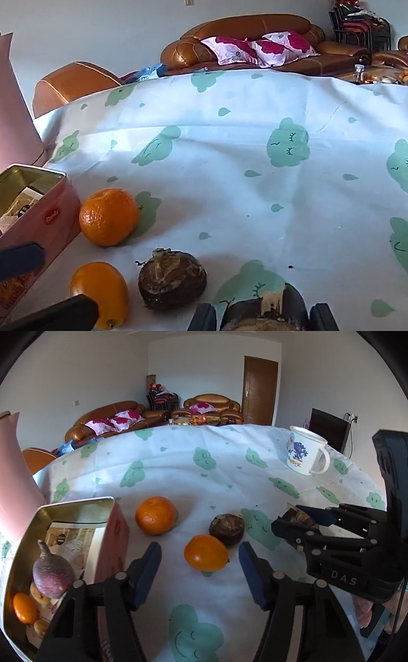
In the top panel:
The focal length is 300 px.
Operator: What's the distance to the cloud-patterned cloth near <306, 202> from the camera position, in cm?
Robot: about 21.1 cm
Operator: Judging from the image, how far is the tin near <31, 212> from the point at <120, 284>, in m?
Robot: about 0.104 m
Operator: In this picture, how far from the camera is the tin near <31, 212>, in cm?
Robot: about 19.8 cm
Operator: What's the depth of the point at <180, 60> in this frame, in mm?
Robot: about 2429 mm
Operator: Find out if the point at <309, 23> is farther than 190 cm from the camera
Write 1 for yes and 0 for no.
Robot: 1
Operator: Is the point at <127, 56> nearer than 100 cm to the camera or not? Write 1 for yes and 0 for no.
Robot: 0
